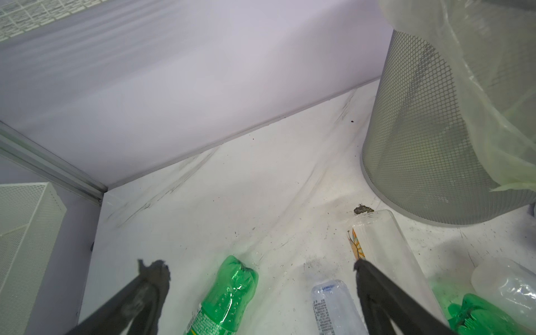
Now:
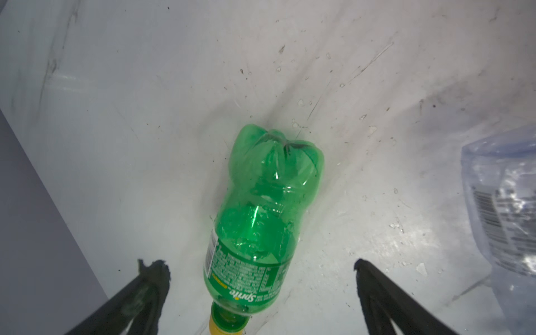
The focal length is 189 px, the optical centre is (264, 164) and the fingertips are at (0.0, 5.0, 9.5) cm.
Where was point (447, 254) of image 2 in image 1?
out of view
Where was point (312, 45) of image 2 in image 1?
[265, 230]
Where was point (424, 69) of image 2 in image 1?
[304, 250]
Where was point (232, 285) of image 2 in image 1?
[201, 333]
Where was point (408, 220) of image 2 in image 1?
[299, 330]
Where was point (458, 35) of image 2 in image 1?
[315, 241]
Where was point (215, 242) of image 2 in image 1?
[198, 309]
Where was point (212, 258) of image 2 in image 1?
[194, 319]
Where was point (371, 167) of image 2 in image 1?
[283, 293]
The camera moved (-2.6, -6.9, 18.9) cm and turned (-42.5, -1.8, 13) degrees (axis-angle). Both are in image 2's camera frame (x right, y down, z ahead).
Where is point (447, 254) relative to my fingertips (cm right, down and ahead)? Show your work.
Same point in image 1: out of view, so can't triangulate
Estimated depth ≈ 13.6 cm
Right of the camera ≈ 13.3 cm
Down from the camera ≈ 6.1 cm
Offset = (right, down, depth) - fingertips = (13.3, 6.1, 13.6) - (0.0, 5.0, 9.5) = (13.3, 1.1, 4.1) cm
If I closed now, would that point be between the fingertips? no
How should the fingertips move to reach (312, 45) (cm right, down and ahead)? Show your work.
Same point in image 1: (265, 230)
Lens distortion: small
With the camera's turn undone = (265, 230) rotated by (42.5, 1.8, -13) degrees = (270, 81)
Parallax in x = 270 - 312 = -42 px
Pixels from centre = 270 - 264 = 6 px
Depth = (focal length × move right - pixels from centre × move ahead) / parallax = (189 × (-2.6) - 6 × 18.9) / (-42) = (-491.4 - 113.4) / (-42) = -604.8 / (-42) = 14.4 cm
Right of the camera ≈ 3.7 cm
Down from the camera ≈ -8.5 cm
Offset = (right, down, depth) - fingertips = (3.7, -8.5, 14.4) - (0.0, 5.0, 9.5) = (3.7, -13.5, 4.9) cm
If I closed now, would that point be between the fingertips? no
